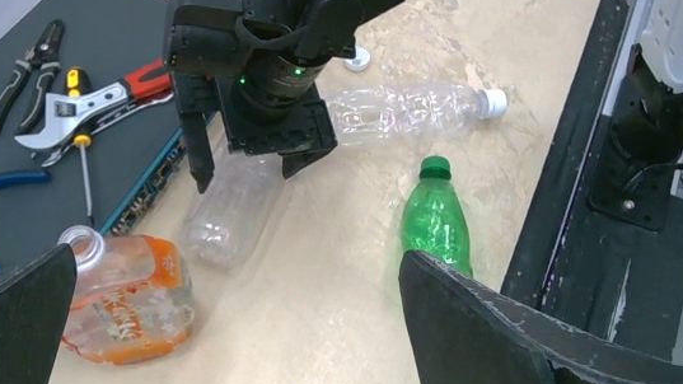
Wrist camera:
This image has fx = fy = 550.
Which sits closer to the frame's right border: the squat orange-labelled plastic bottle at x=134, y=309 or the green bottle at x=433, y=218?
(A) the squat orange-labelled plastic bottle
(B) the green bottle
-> (B) the green bottle
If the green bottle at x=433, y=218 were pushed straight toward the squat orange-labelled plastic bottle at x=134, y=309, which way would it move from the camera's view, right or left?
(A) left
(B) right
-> (A) left
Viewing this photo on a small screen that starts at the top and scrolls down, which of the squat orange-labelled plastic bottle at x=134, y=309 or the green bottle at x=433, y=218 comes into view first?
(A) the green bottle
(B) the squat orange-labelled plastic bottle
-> (A) the green bottle
